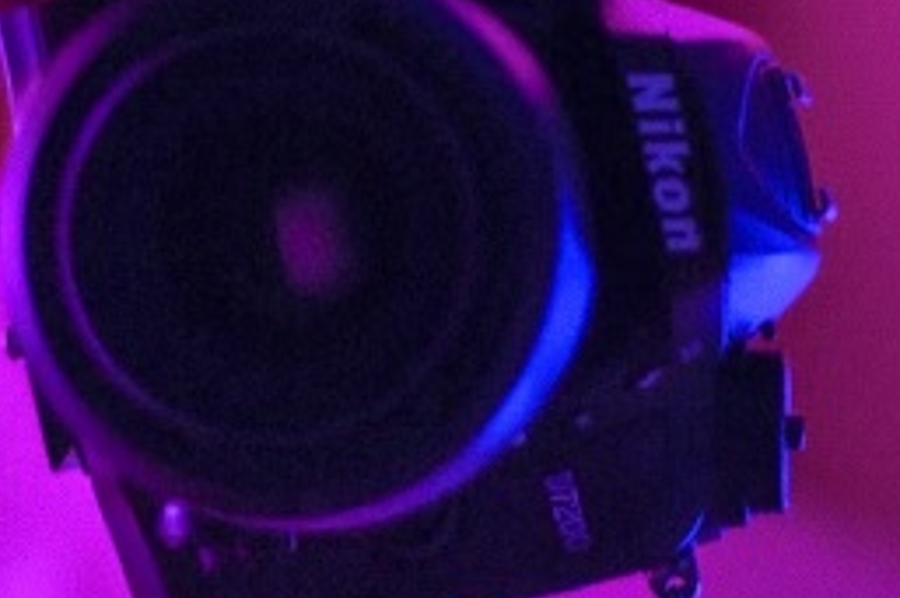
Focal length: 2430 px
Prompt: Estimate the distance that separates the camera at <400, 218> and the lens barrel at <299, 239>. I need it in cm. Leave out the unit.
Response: 1.5

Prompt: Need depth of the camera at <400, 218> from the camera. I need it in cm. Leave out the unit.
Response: 34.1

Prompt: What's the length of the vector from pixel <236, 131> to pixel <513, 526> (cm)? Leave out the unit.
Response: 7.1

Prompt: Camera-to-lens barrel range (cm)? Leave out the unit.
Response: 34.5

